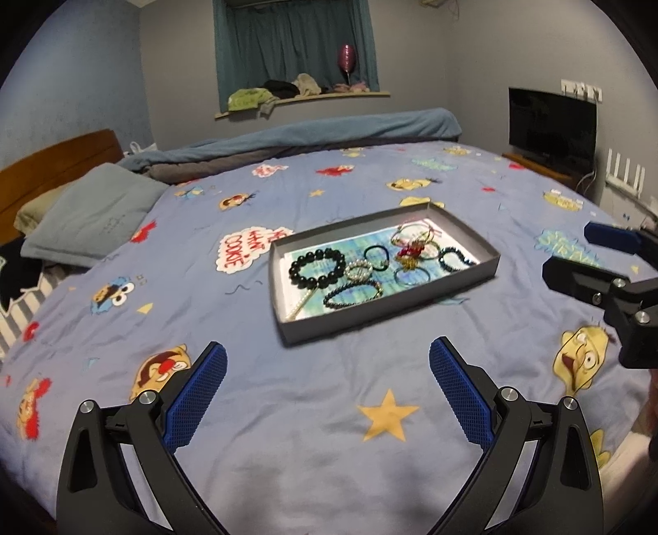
Find the real distance, not the image one, between point 268,440 and point 241,430. No need to be exact. Tell me briefly.
Roughly 3 cm.
What's the distance from my viewpoint to point 268,440? No need to be exact. Tell me briefly.
Looks like 17 cm.
Need depth of point 271,394 from the camera. No need to be exact. Tell me briefly.
Looks like 21 cm.
which one closer to camera, point 262,349 or point 357,134? Tell me briefly.
Looks like point 262,349.
If you measured straight from point 271,394 to point 357,134 with a ruler, what would you get? No need to be exact. Tell me briefly.
Estimated: 119 cm.
Does point 241,430 fall at a range of less than 8.3 cm from the camera?
no
Which is further into the scene, point 171,169 or point 399,481? Tell me briefly.
Probably point 171,169.
